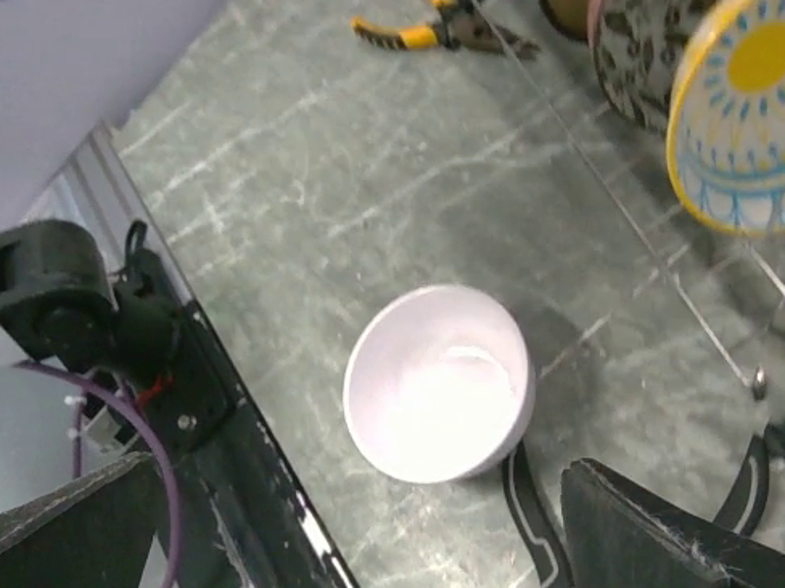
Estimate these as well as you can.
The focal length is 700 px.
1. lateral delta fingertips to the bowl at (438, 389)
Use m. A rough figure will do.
Approximately 0.04 m to the right.
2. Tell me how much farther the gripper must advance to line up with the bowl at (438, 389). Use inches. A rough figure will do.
Estimated 8 in.
